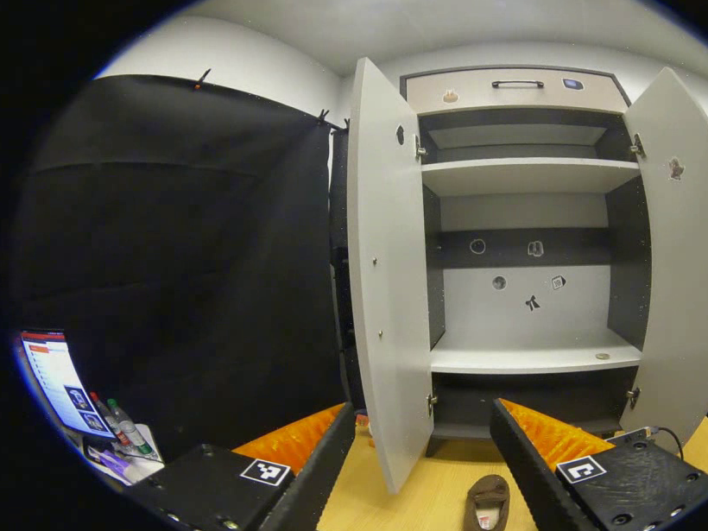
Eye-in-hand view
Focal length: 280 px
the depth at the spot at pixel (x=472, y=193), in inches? Approximately 27.3 inches.
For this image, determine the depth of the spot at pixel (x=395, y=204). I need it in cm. Approximately 39.8 centimeters.
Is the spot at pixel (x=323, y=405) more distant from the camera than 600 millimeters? Yes.
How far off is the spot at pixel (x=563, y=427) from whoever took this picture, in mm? Approximately 75 millimeters.
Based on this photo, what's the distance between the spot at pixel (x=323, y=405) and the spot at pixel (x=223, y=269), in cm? Approximately 81.7 centimeters.
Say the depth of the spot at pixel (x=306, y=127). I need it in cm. Approximately 110.8 centimeters.
